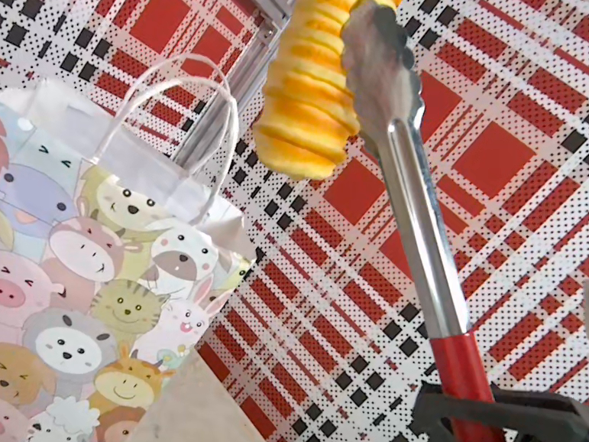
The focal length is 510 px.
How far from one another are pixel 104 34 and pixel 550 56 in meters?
0.56

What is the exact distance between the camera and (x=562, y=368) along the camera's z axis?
693 mm

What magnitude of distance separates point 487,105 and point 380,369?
36.4 cm

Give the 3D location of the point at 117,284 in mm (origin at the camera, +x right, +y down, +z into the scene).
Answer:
(-130, 43, 354)

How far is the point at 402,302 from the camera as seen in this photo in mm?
762

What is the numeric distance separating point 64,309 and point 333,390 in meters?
0.52

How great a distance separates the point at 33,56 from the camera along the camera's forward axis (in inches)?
22.97

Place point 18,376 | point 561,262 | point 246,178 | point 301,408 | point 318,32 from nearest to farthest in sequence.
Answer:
point 318,32 < point 18,376 < point 561,262 < point 301,408 < point 246,178

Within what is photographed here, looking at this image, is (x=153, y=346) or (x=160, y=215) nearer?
(x=160, y=215)

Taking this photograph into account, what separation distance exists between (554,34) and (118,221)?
631mm

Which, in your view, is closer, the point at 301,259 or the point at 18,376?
the point at 18,376

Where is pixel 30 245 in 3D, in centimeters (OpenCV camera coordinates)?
(-18.0, 1.5, 32.3)

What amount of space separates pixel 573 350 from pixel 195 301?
52.4 cm

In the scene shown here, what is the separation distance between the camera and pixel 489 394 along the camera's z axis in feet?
1.00

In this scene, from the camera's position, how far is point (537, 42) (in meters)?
0.75

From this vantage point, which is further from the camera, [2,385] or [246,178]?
[246,178]

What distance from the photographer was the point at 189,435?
0.61 metres

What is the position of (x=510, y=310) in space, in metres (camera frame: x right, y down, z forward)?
(0.271, 0.113, 0.719)

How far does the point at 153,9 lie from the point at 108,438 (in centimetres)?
50.0

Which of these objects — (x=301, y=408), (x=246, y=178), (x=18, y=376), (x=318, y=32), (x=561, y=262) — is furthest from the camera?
(x=246, y=178)

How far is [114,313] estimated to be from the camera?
1.181 ft

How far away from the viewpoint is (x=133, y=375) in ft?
1.27

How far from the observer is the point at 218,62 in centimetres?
82.1
